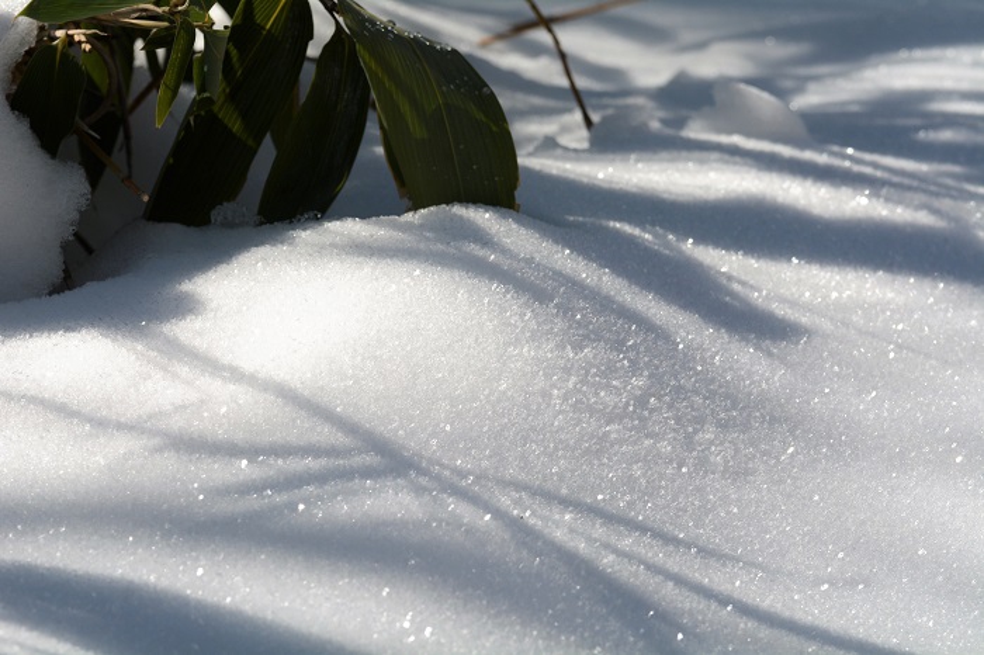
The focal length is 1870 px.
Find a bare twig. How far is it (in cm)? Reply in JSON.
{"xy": [108, 162], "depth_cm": 108.2}
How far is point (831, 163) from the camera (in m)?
1.26
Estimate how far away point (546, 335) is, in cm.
98.5
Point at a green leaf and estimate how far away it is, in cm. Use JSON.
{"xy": [321, 137], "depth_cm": 109.1}
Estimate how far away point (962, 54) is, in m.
1.52
